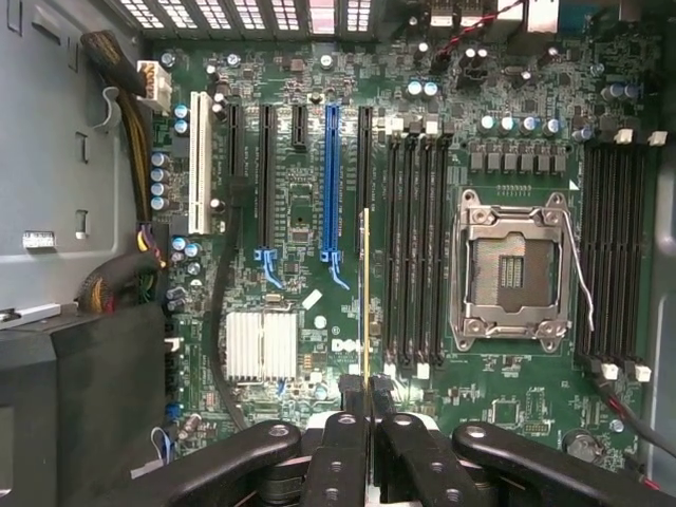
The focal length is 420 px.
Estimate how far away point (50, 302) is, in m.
0.185
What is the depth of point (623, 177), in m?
0.260
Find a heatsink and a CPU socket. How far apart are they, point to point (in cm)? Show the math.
Heatsink: pixel (261, 340), depth ≈ 26.2 cm
CPU socket: pixel (512, 250), depth ≈ 26.2 cm
Offset in the image plane ≈ 16.8 cm
Depth offset = 26.2 - 26.2 = 0.0 cm
Straight-line distance = √(offset in the image plane² + depth offset²) = √(16.8² + 0.0²) = 16.8 cm
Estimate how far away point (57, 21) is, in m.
0.186
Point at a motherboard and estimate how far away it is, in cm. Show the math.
Location: (447, 224)
Edges: (173, 247), (650, 247)
Size in pixels = 650 - 173 = 477 px
True size ≈ 30.3 cm
Distance from the camera = focal length · true size / size in pixels = 420 · 30.3 / 477 = 26.7 cm
